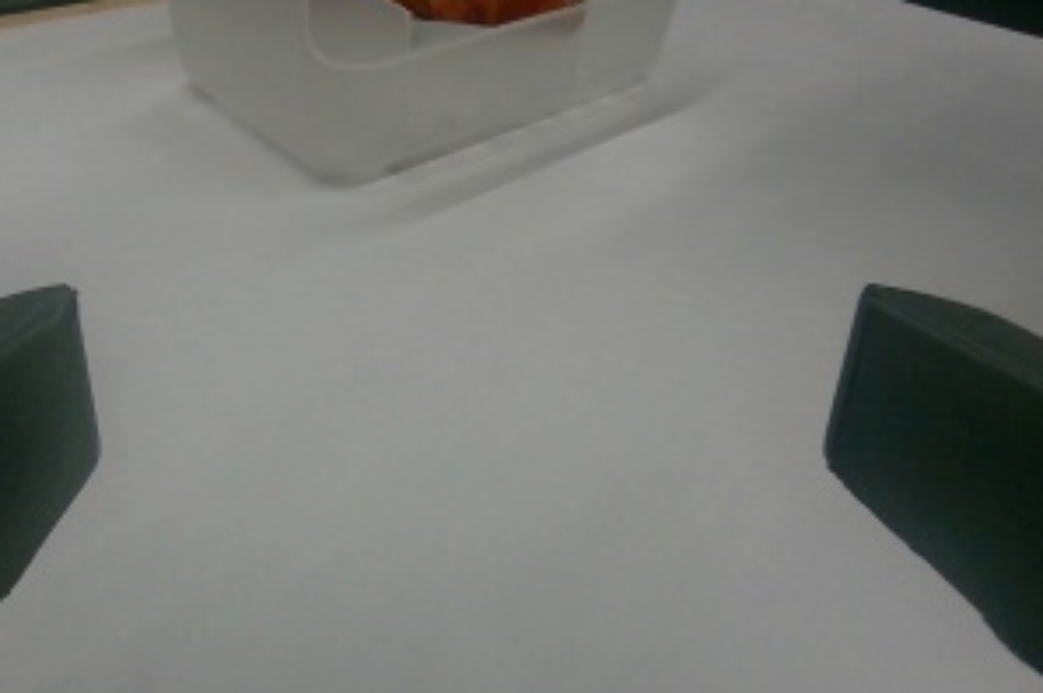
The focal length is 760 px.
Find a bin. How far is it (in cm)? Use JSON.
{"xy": [404, 78], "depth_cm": 27.9}
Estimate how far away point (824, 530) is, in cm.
19.1
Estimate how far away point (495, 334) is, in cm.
23.9
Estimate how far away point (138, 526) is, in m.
0.176
